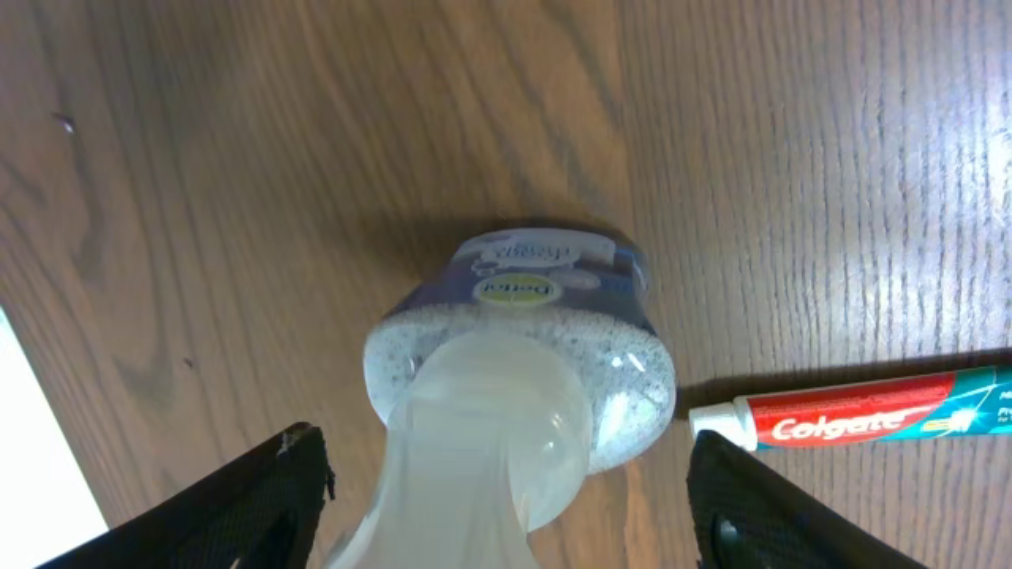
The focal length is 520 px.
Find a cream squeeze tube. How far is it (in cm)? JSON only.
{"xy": [954, 403], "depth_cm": 19.1}
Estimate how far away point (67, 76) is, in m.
0.23
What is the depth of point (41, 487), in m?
0.33
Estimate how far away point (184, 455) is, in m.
0.30
